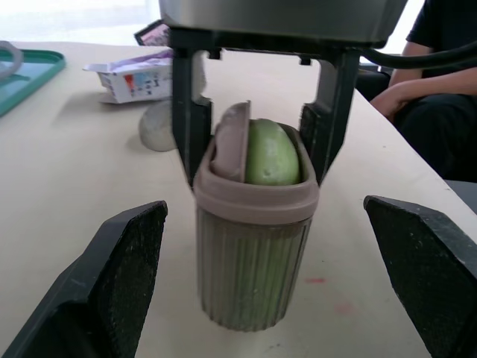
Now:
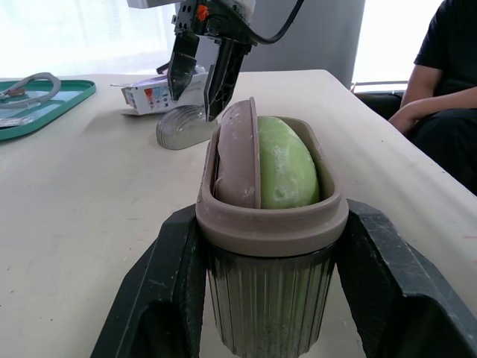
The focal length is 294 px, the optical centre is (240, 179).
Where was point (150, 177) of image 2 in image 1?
[134, 187]
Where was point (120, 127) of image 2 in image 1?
[96, 117]
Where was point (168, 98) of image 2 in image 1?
[152, 84]
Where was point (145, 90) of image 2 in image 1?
[125, 76]
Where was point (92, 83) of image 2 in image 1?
[61, 56]
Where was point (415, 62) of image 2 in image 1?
[407, 38]
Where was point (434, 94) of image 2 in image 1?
[422, 75]
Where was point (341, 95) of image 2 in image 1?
hidden
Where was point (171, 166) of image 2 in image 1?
[157, 173]
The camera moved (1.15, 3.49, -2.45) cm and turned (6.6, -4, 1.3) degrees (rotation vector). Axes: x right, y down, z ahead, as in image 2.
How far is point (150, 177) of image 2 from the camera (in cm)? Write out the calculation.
Match in image 1: (134, 187)
Lens distortion: small
Corrected for the turn = (134, 187) rotated by (-6.6, 4, -1.3) degrees = (156, 223)
Disparity in y = 223 - 177 = 46 px
Pixels from centre = 223 - 179 = 44 px
Depth = (focal length * move down - pixels from centre * move ahead) / disparity = (294 * 3.49 - 44 * (-2.45)) / 46 = (1026.06 - (-107.8)) / 46 = 1133.86 / 46 = 24.6 cm
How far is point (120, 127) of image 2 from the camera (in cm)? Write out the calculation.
Match in image 1: (96, 117)
Lens distortion: small
Corrected for the turn = (96, 117) rotated by (-6.6, 4, -1.3) degrees = (122, 156)
Disparity in y = 156 - 127 = 29 px
Pixels from centre = 156 - 179 = -23 px
Depth = (focal length * move down - pixels from centre * move ahead) / disparity = (294 * 3.49 - (-23) * (-2.45)) / 29 = (1026.06 - 56.35) / 29 = 969.71 / 29 = 33.4 cm
